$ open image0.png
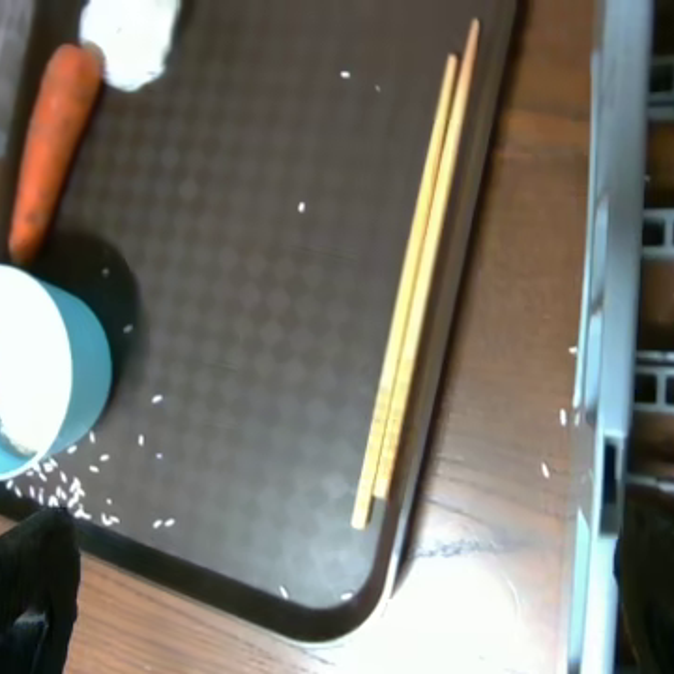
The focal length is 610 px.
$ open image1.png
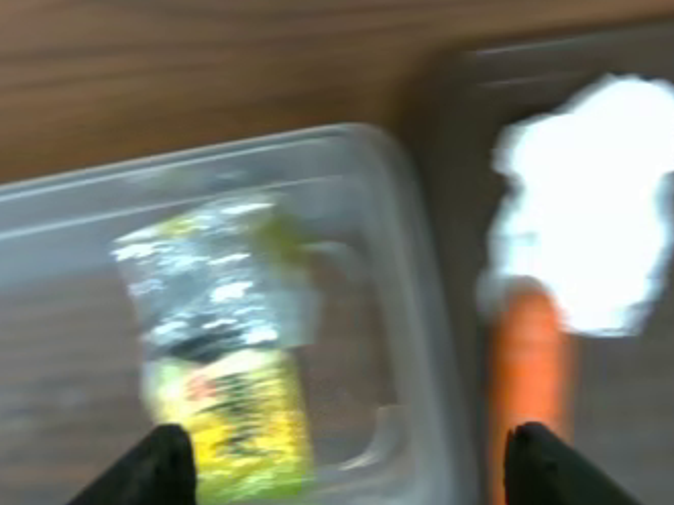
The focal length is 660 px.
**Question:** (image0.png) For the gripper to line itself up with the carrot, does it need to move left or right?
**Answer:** left

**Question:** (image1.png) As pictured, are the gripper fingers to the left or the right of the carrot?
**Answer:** left

